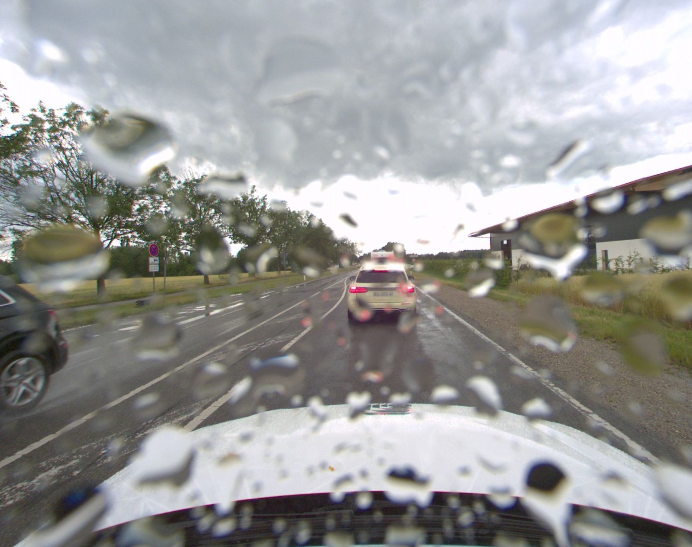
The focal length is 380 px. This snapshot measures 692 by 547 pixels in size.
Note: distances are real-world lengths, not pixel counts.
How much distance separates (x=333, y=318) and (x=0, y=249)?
22425 millimetres

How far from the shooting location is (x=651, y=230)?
104ft

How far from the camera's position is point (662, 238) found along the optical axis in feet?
100

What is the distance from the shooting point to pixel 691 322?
8.50 metres

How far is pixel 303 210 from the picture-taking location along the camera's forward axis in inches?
3160

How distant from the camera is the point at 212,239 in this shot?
43606 millimetres

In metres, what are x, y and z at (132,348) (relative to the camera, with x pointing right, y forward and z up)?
(-3.47, 6.61, -1.21)

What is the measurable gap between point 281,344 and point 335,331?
152 centimetres

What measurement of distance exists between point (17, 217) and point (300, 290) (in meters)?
18.4

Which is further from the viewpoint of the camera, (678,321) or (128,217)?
(128,217)

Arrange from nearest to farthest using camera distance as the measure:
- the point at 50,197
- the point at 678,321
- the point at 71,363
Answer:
the point at 71,363 < the point at 678,321 < the point at 50,197

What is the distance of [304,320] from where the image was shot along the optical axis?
1027 centimetres

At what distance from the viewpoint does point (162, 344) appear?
753cm

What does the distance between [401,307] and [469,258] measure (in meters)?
25.7

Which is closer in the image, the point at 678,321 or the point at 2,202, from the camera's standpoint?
the point at 678,321

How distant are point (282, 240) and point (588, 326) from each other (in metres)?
58.4

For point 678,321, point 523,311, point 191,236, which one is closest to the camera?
point 678,321

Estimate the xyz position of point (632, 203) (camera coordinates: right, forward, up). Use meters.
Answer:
(27.37, 34.10, 6.55)

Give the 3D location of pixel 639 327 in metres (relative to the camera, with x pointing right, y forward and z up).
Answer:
(6.48, 7.95, -1.18)

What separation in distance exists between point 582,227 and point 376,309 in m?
45.2

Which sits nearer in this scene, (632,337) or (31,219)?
(632,337)

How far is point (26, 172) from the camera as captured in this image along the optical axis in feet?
61.5

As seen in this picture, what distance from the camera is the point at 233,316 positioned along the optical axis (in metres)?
12.0
